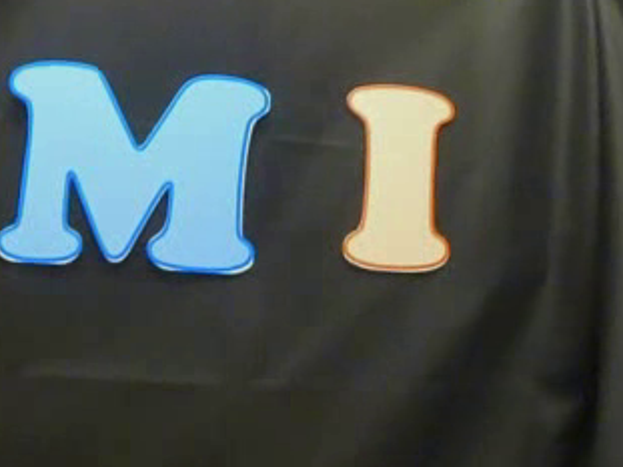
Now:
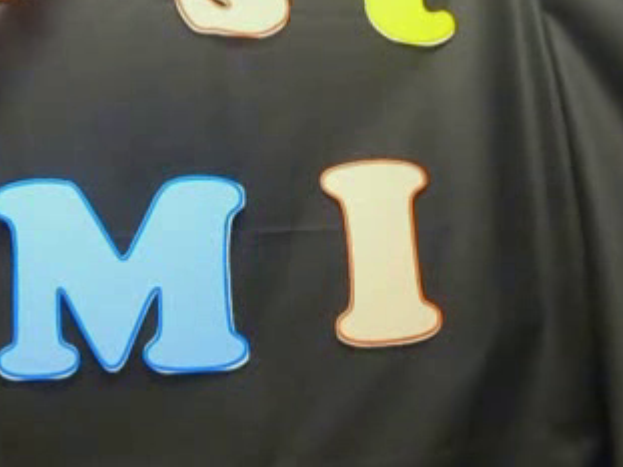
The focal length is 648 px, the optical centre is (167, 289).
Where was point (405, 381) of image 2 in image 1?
[404, 310]
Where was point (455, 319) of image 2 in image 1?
[462, 256]
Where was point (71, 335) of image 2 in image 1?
[76, 221]
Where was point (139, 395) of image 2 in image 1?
[137, 289]
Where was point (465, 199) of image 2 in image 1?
[489, 139]
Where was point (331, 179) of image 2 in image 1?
[358, 99]
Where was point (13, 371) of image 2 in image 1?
[12, 252]
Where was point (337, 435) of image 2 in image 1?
[328, 356]
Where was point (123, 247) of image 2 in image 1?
[140, 137]
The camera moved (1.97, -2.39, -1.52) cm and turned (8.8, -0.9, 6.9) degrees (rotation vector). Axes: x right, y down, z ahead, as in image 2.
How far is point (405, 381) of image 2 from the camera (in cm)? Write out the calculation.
Same point in image 1: (404, 310)
Lens distortion: too large to triangulate
Depth ≈ 90.1 cm
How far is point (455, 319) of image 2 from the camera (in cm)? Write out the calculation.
Same point in image 1: (462, 256)
Lens distortion: too large to triangulate
Depth ≈ 92.2 cm
